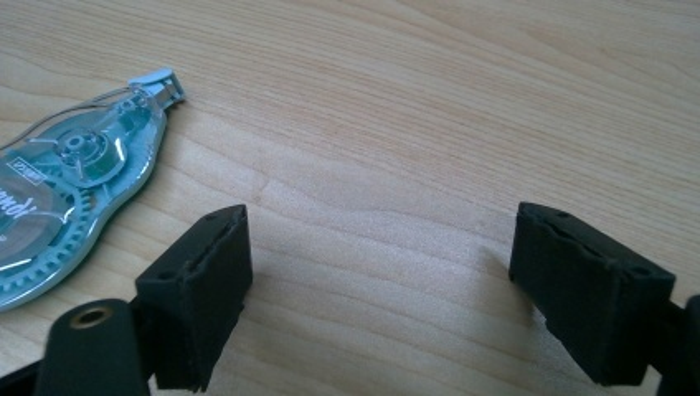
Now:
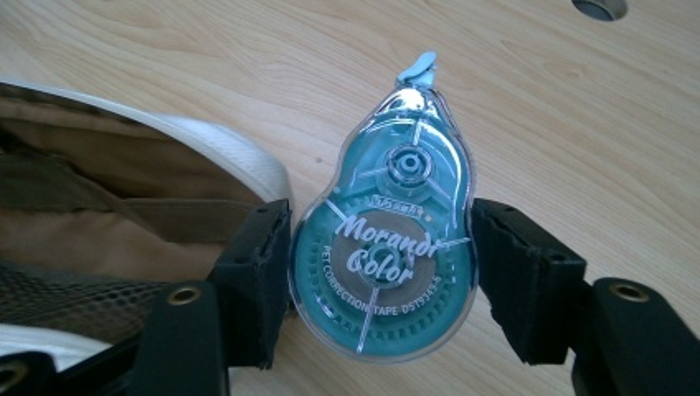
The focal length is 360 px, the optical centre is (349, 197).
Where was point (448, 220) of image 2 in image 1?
moved
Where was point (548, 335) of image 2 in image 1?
on the gripper
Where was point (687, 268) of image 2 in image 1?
[470, 84]
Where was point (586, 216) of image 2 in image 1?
[319, 51]
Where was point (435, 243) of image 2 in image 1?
moved
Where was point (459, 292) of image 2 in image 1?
moved
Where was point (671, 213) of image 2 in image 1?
[445, 27]
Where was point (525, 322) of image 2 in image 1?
on the gripper
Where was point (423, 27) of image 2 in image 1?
out of view
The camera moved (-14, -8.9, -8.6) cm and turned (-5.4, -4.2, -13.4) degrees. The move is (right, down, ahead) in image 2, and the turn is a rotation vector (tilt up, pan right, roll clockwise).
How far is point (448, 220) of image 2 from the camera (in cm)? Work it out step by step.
In image 1: it moved, so can't triangulate
Depth ~ 8.5 cm
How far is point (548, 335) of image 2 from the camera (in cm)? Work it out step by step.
In image 1: it moves with the camera, so can't triangulate
Depth ~ 6.9 cm
